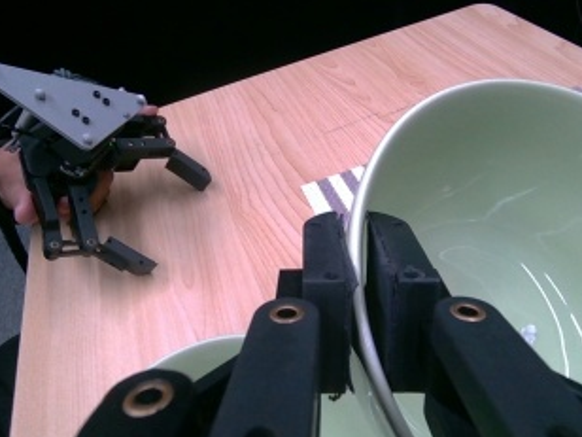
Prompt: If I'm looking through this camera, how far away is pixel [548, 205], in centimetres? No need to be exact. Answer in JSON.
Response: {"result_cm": 14}

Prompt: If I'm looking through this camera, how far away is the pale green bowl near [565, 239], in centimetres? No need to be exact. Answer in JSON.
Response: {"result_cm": 14}

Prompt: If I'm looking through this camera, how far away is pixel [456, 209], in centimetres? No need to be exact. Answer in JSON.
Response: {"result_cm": 15}

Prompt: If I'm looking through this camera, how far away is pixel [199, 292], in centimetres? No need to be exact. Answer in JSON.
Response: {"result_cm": 31}

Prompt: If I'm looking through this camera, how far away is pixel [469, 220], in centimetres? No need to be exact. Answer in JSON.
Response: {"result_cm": 15}

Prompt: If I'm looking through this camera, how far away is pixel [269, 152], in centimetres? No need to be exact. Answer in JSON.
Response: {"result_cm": 41}

